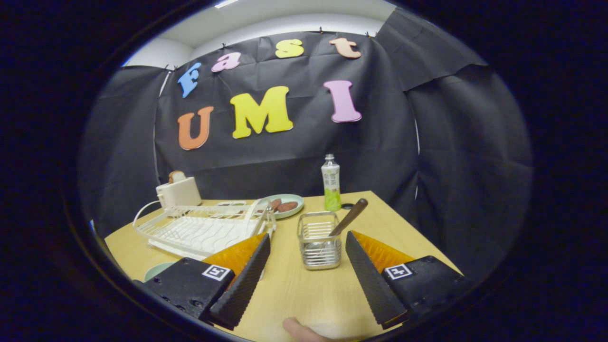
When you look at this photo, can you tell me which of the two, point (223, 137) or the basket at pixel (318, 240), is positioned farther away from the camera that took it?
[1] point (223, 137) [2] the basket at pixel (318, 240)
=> 1
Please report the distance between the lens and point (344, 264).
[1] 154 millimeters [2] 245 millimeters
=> 2
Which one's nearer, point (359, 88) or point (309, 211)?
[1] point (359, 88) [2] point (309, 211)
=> 2
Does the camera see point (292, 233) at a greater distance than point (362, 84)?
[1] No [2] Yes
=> 1
